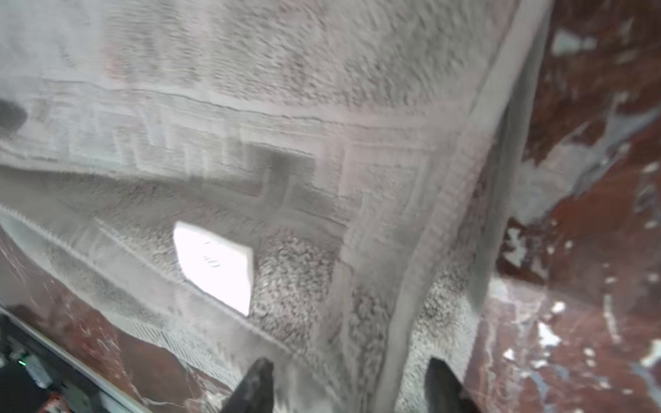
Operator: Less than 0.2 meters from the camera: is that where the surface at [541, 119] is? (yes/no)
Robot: yes
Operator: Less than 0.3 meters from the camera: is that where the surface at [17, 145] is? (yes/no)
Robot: yes
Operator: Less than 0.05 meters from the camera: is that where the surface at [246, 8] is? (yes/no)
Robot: no
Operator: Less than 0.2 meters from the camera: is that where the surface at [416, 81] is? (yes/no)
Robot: yes
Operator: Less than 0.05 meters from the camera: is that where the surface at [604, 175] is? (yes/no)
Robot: no
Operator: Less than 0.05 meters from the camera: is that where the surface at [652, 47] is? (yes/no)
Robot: no
